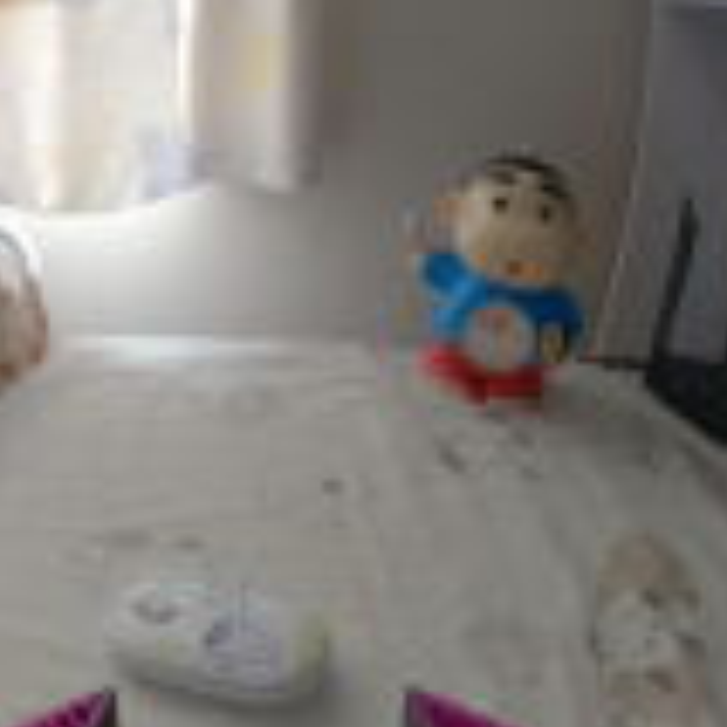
<question>What's the distance to the point at (421, 442) from the camera position, in m? Digits only.</question>
<answer>0.462</answer>
<question>How far from the camera would you say the point at (723, 202) is, in m? Digits only.</question>
<answer>0.812</answer>
<question>Of the point at (620, 140) and the point at (284, 428), which is a longer way from the camera?</question>
<answer>point at (620, 140)</answer>
